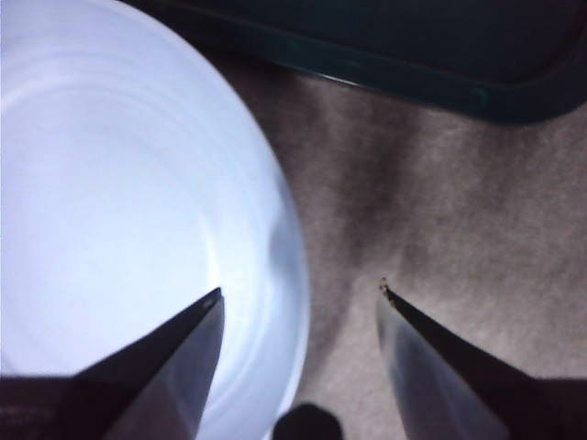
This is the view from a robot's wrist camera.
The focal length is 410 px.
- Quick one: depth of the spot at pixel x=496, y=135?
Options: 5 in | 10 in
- 5 in
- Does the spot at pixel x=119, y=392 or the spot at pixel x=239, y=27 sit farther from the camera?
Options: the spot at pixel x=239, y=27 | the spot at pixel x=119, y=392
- the spot at pixel x=239, y=27
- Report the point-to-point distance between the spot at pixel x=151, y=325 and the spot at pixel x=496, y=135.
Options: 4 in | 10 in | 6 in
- 6 in
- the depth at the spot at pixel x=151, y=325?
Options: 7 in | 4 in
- 7 in
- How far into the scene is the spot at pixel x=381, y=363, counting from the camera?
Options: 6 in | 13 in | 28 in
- 6 in
